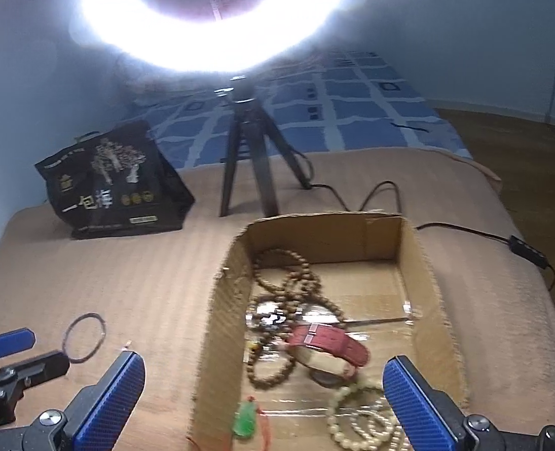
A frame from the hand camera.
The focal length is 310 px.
- How far apart are the box seen at (x=208, y=345) and the spot at pixel (x=400, y=410) in real space, point to point (mm)?
- About 162 millimeters
- Along the viewing direction, how far away is the spot at pixel (x=400, y=410) (mm)?
- About 88 millimeters
- Camera distance of the spot at pixel (x=432, y=256) (mm)?
- About 321 millimeters
- Of the two, the spot at pixel (x=509, y=403) and the spot at pixel (x=447, y=106), which is closest to the camera?
- The spot at pixel (x=509, y=403)
- I need to know: is the spot at pixel (x=63, y=37) nearer the camera than the box seen at (x=208, y=345) is? Reply YES or NO.
- NO
